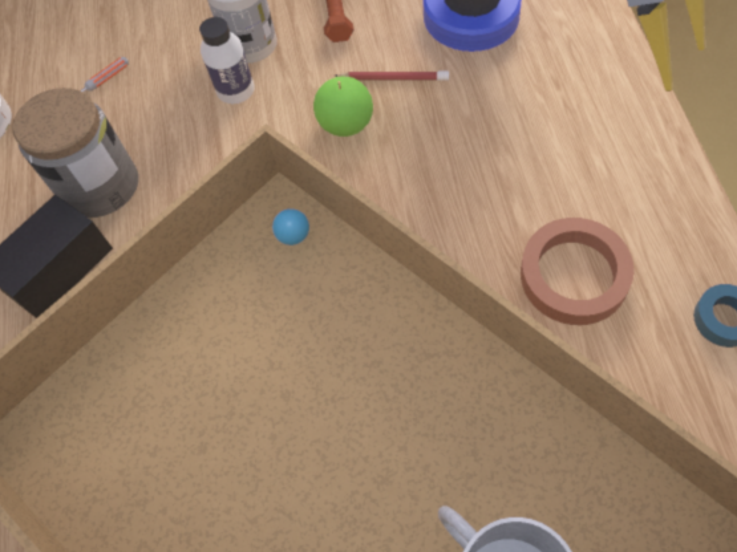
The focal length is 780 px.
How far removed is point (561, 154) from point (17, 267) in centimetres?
55.6

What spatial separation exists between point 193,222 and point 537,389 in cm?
37.2

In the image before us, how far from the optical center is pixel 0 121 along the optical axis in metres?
0.894

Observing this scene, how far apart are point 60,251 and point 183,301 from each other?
123mm

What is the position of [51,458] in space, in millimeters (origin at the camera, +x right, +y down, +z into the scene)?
(-282, 163, 729)

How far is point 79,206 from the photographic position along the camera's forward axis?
82.1 cm

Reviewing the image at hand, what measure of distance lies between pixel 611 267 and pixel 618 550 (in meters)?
0.267

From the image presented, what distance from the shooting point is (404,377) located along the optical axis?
2.405ft

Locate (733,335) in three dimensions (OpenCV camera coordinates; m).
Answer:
(0.338, 0.055, 0.705)

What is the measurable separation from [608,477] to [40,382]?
20.76 inches

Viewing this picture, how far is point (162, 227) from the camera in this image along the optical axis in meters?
0.757

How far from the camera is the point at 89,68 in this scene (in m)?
0.947

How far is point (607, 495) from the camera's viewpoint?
668 millimetres

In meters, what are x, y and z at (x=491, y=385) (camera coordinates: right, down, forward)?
(0.114, 0.101, 0.722)

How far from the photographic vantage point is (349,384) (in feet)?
2.411

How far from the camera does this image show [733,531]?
0.645 metres

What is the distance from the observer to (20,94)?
3.071 ft
